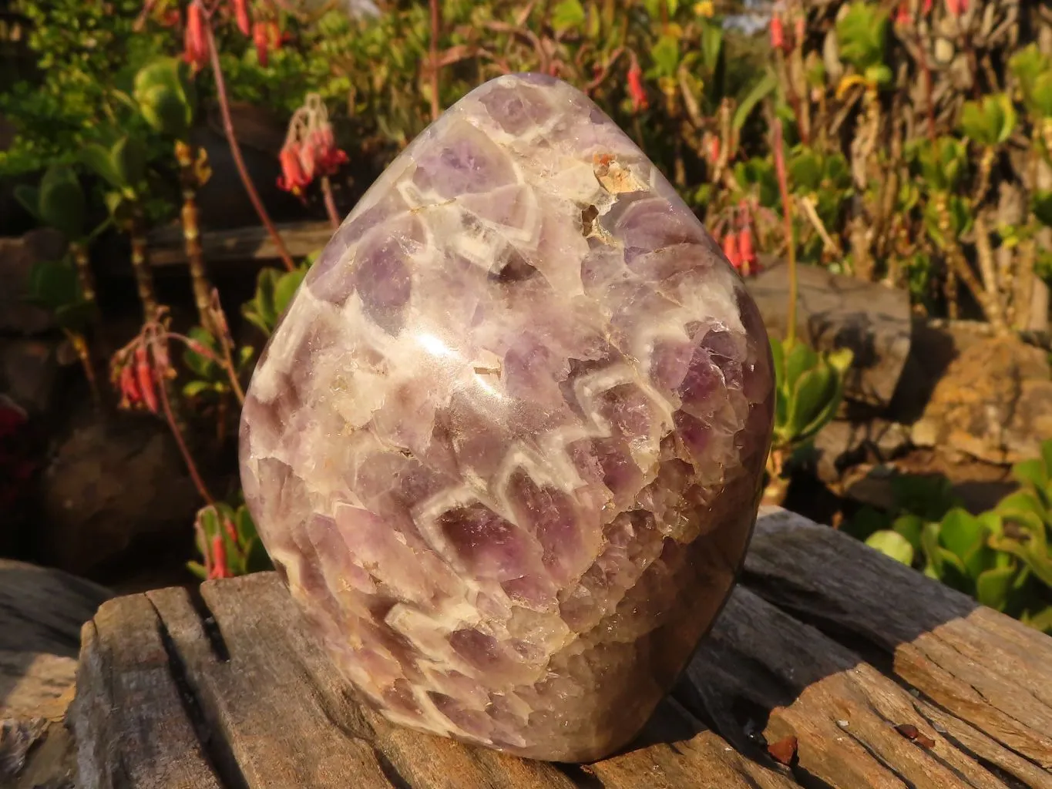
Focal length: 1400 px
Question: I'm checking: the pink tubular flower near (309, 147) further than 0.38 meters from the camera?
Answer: yep

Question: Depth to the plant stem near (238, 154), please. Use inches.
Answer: 20.1 inches or so.

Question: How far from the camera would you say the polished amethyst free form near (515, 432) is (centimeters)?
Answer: Roughly 30.1 centimeters from the viewpoint.

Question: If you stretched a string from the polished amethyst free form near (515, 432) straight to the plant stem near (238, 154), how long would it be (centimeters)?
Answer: It's about 25.2 centimeters.

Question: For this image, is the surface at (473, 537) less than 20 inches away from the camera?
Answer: yep

